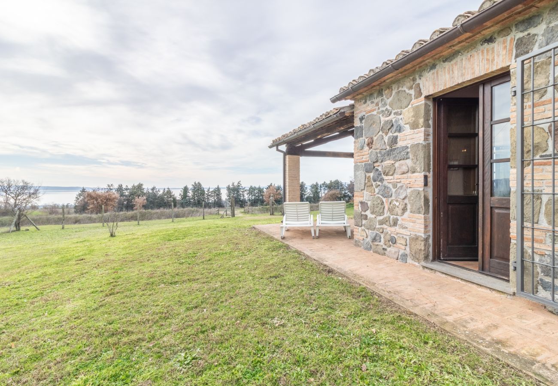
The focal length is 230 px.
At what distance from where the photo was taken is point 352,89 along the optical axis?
3.99 metres

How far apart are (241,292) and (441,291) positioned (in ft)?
7.37

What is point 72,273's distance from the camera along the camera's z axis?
12.6 ft

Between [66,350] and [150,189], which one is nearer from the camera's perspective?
[66,350]

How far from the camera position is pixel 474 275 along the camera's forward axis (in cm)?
279

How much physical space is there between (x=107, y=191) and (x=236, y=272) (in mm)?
32112

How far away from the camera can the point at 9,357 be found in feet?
5.75

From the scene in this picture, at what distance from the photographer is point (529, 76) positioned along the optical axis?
2170 millimetres

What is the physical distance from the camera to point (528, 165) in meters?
2.17

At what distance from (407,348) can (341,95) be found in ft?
12.8

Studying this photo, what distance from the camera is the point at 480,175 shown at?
288 cm

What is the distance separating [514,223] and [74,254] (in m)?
7.64

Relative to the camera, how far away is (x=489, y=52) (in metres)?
2.45

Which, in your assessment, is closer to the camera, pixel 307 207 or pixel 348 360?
pixel 348 360

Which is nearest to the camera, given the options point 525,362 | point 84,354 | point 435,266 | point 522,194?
point 525,362

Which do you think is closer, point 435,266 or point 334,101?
point 435,266

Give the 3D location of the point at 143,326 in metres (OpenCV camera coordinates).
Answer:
(-1.24, 1.22, 2.11)

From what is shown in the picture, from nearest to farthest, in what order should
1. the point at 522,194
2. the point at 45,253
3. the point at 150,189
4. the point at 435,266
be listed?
the point at 522,194 → the point at 435,266 → the point at 45,253 → the point at 150,189

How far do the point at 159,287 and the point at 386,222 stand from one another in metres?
3.53

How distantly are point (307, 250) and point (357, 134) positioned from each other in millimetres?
2401

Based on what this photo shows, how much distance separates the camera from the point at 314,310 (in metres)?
2.26

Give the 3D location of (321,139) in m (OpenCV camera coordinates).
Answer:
(1.45, -1.85, 7.94)

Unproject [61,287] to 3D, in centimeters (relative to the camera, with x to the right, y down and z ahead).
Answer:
(-305, 133, 323)
